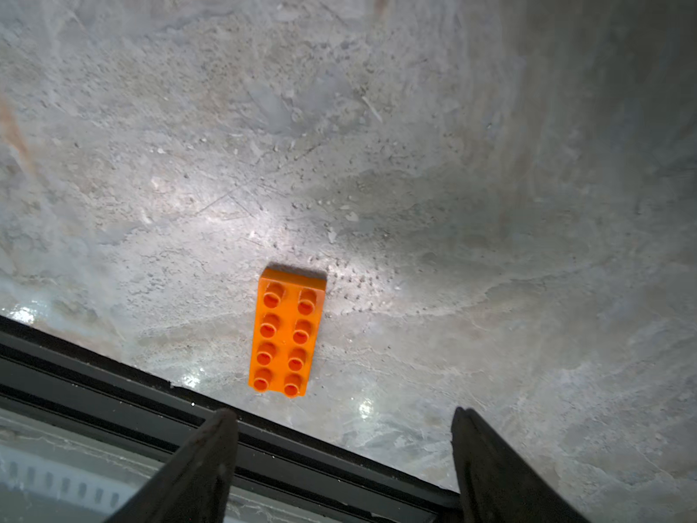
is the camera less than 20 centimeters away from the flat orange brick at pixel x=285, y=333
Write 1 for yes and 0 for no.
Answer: 1
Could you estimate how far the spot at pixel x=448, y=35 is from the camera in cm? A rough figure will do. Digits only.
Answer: 11
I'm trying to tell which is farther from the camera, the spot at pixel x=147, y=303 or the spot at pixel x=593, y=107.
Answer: spot at pixel x=147, y=303
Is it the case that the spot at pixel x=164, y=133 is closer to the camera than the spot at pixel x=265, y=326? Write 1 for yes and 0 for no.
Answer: 1
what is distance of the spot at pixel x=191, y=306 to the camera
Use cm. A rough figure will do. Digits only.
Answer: 15
